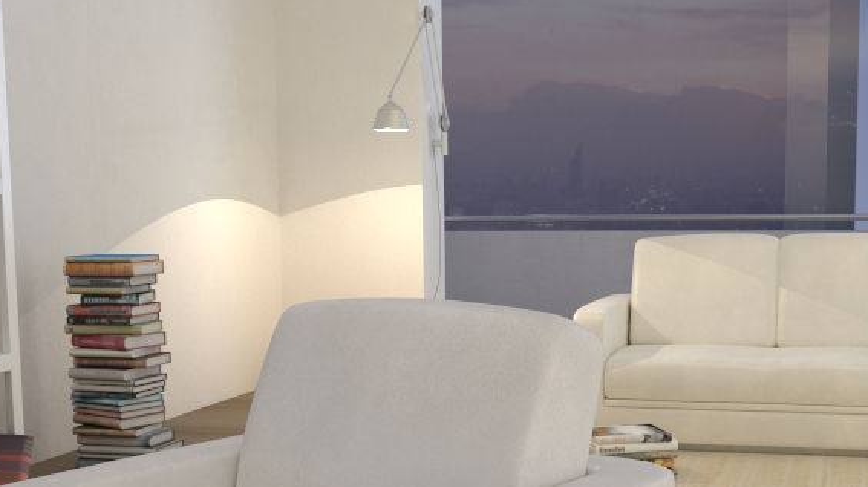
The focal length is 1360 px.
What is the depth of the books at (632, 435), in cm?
507.6
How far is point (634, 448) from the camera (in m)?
5.063
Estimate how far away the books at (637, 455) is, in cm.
508.6
